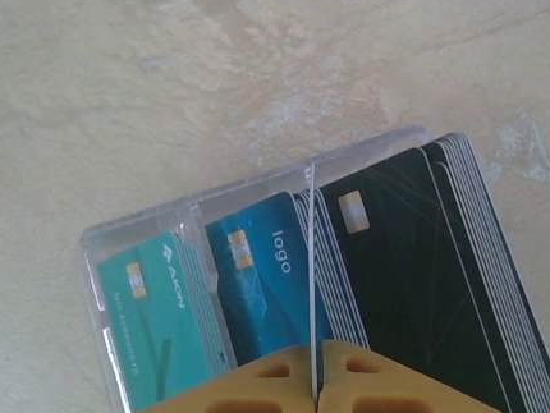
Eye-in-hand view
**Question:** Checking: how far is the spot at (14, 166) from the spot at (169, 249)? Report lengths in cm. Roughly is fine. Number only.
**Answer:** 9

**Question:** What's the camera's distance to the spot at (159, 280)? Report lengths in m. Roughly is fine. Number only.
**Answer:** 0.15

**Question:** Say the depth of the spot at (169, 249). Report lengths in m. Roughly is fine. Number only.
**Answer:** 0.14

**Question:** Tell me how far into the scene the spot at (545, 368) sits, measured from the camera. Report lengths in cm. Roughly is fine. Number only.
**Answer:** 11

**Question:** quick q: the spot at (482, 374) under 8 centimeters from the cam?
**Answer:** No.

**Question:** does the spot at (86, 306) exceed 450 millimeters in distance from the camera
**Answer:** No.

